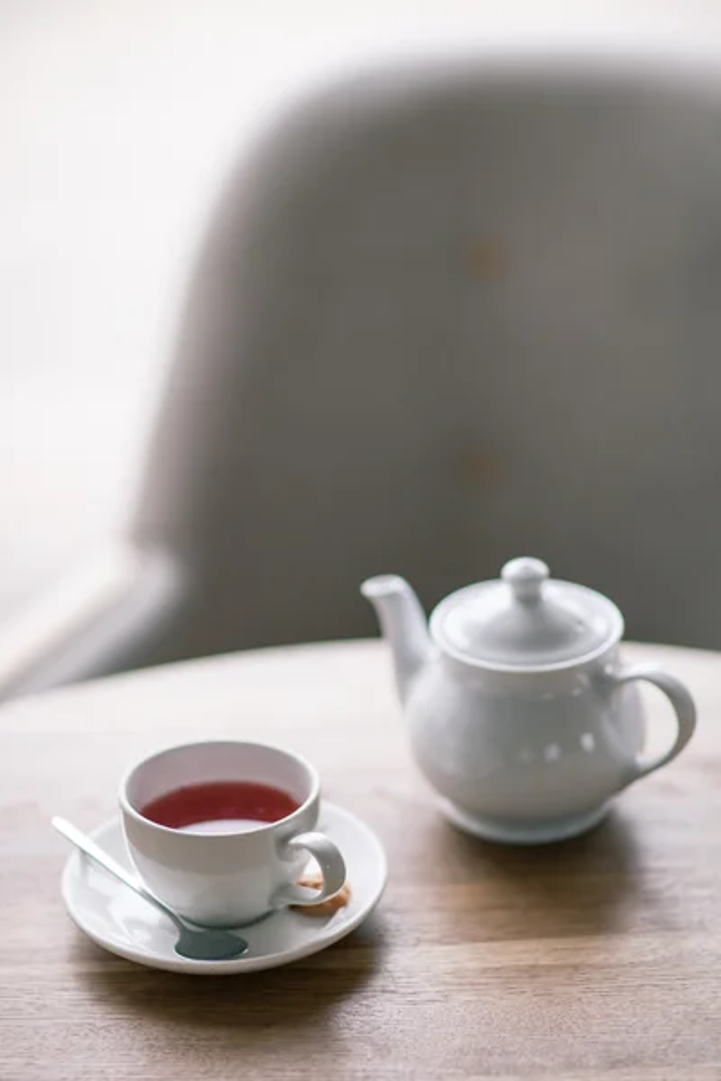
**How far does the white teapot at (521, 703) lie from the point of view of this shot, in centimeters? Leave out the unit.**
115.2

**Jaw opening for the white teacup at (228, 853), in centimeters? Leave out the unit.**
9.2

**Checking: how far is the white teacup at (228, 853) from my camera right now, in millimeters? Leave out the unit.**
1044

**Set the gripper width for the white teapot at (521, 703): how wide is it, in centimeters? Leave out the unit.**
17.4

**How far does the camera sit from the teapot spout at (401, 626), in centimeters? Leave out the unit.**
122.7

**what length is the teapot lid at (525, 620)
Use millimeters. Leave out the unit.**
104

